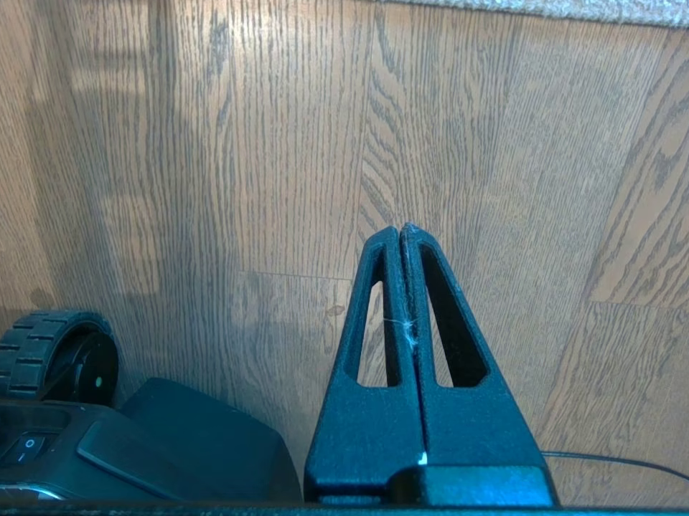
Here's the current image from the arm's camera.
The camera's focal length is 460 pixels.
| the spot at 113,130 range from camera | 45.3 cm. |
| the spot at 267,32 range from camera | 40.7 cm. |
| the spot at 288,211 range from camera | 47.4 cm. |
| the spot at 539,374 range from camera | 52.7 cm. |
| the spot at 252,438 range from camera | 51.8 cm. |
